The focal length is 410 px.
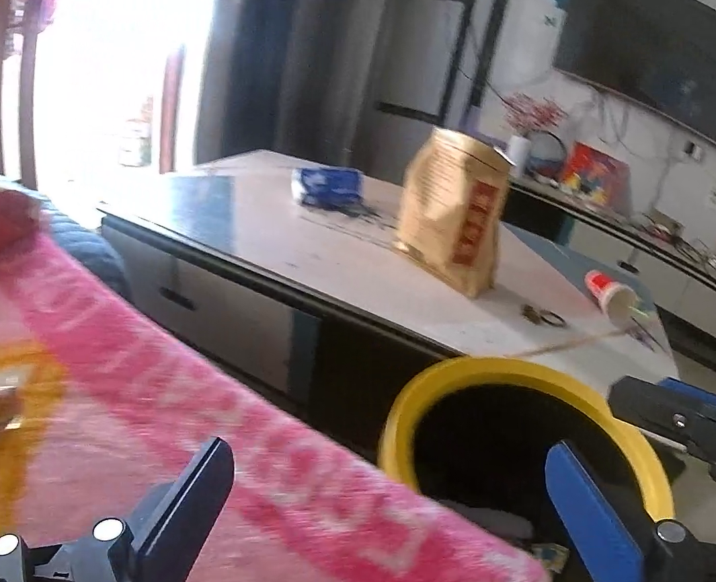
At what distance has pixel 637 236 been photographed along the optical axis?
4.975ft

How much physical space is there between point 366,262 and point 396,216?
11.18 inches

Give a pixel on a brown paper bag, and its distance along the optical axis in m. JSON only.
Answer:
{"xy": [454, 221], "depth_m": 0.647}

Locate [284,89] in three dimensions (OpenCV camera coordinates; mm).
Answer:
(-379, -1015, 1881)

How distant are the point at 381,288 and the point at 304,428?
17.49 inches

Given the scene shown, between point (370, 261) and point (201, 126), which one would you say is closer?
point (370, 261)

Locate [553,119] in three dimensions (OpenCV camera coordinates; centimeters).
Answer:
(96.2, -89.5, 179.9)

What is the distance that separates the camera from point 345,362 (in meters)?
0.642

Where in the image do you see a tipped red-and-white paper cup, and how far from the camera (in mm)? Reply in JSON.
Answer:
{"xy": [612, 296], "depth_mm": 700}

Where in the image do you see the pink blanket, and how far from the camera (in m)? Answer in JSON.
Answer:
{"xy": [204, 403], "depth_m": 0.226}

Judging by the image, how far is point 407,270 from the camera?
0.733 meters

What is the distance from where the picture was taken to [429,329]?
582 millimetres

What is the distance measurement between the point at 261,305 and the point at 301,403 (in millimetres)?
202

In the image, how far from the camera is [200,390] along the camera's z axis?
0.768ft

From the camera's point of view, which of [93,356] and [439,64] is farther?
[439,64]

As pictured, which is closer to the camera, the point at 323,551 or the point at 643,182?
the point at 323,551

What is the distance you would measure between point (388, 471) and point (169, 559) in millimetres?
221

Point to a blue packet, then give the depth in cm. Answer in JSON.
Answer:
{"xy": [326, 183], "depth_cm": 94.7}

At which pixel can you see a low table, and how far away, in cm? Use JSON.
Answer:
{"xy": [272, 227], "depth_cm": 80.4}

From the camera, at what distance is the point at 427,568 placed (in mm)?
158

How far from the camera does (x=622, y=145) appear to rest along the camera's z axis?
1.689m

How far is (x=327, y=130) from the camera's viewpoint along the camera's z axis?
6.760 ft

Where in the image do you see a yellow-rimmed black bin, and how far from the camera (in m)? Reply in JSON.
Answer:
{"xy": [528, 373], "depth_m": 0.391}
